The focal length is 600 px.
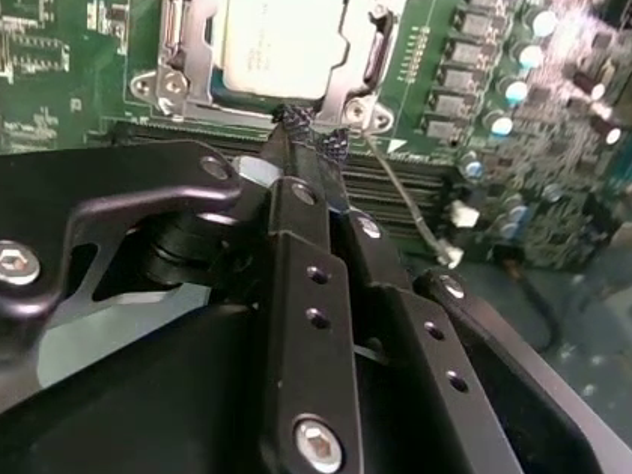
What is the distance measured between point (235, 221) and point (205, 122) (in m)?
0.13

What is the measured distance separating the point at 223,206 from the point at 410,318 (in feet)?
0.12

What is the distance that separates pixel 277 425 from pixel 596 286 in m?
0.24

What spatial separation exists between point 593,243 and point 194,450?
254 millimetres

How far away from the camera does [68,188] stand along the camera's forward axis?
85 millimetres

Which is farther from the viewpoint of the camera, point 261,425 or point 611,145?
point 611,145

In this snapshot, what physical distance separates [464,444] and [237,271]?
5.2cm

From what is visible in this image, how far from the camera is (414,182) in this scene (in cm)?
25.4

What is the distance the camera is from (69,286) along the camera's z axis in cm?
8.9

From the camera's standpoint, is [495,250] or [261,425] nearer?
[261,425]

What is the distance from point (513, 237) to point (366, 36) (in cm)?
12.1

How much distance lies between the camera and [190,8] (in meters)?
0.20

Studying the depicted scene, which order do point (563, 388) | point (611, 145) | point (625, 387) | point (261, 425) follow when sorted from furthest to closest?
point (611, 145)
point (625, 387)
point (563, 388)
point (261, 425)

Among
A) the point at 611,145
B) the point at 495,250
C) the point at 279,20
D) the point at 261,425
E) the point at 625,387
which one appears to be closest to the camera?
the point at 261,425

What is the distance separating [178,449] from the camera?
0.209ft

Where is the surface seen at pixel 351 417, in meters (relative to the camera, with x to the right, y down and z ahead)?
(0.004, 0.020, 0.070)

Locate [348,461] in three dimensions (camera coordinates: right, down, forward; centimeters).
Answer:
(0.3, 2.3, 6.5)

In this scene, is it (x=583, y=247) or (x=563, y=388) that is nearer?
(x=563, y=388)

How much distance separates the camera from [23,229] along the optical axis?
74 millimetres

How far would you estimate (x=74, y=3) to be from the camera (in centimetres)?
19.8

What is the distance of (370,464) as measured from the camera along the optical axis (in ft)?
0.25

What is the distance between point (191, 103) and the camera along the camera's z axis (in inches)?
8.70

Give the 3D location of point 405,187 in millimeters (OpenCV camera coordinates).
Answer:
(37, -21, 255)
